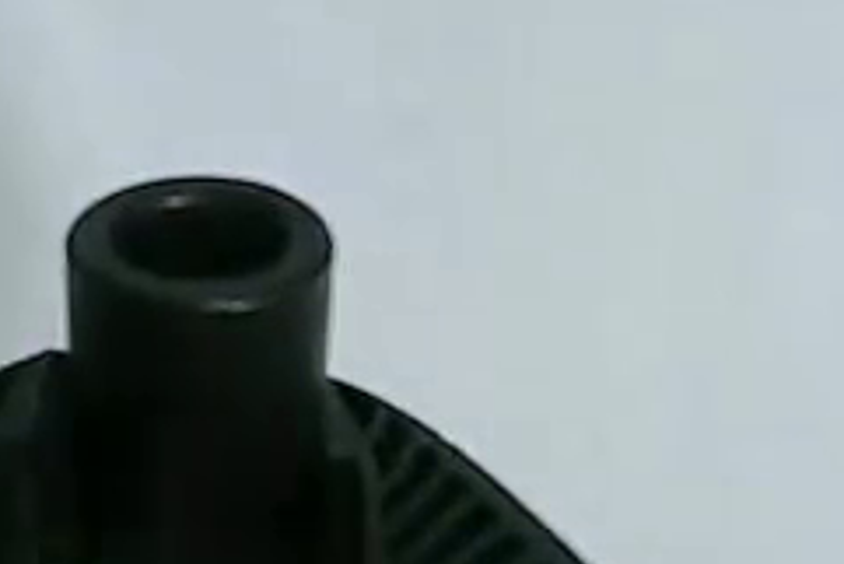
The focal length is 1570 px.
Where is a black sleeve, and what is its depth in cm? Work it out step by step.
Position in the image: (197, 422)
Opposite edges: (71, 441), (337, 441)
Span in pixels = 337 − 71 = 266 px
True span ≈ 2.1 cm
Depth = focal length × true span ÷ span in pixels = 1570 × 2.1 ÷ 266 = 12.4 cm
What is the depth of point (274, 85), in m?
0.179
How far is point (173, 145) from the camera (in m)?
0.180
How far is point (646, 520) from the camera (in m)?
0.191
